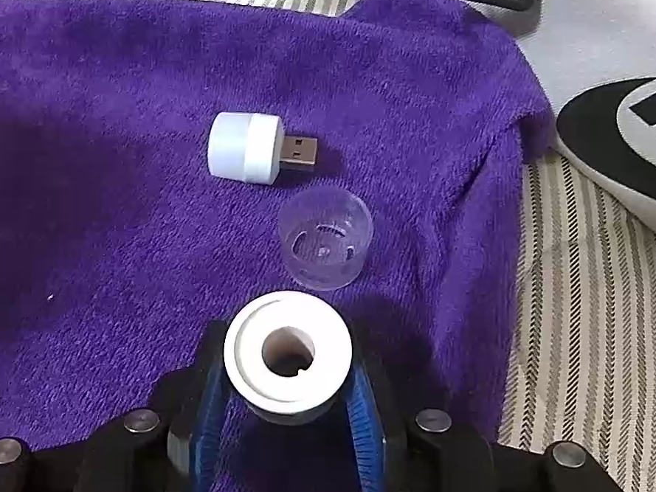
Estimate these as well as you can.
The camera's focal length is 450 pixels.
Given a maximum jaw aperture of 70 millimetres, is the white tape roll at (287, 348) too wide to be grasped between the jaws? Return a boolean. false
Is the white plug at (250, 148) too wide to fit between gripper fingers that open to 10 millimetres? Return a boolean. true
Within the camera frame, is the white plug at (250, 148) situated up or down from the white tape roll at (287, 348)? up
